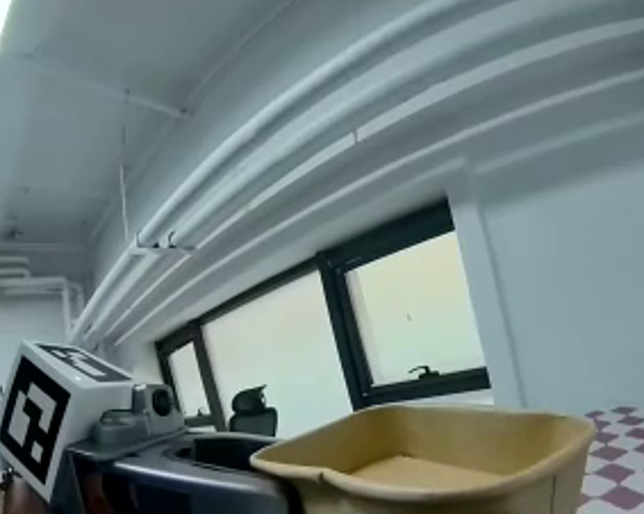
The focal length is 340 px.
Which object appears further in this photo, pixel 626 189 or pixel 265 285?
pixel 265 285

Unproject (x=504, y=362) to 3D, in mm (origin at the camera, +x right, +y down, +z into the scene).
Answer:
(654, 372, 1097)

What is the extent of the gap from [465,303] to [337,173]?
876mm

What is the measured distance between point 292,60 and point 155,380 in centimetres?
312.8

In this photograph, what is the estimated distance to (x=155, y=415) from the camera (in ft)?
0.707

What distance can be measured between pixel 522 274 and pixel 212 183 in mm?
1318

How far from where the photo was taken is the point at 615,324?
0.867 metres

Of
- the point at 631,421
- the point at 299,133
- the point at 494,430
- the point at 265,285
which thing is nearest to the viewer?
the point at 494,430

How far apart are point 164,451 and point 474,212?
1.289 m

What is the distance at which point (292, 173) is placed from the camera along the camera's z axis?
1757mm

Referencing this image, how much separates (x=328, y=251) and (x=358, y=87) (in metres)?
0.989

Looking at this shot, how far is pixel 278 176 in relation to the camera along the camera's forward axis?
165.3 cm

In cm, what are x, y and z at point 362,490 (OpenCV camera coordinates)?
(0.8, 6.8, 8.8)

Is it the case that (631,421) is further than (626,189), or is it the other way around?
(626,189)

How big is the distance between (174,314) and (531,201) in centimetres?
263.9

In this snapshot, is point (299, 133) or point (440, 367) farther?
point (440, 367)

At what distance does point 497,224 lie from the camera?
1.222 metres

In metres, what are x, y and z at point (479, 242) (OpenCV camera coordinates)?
(0.574, -0.077, 1.225)

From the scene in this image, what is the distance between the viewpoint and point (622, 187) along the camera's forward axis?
0.917 meters

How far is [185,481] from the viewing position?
0.143 meters

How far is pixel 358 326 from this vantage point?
1.968 m

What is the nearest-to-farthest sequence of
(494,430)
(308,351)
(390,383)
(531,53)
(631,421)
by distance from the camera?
(494,430), (631,421), (531,53), (390,383), (308,351)

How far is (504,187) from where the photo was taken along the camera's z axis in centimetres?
122.2
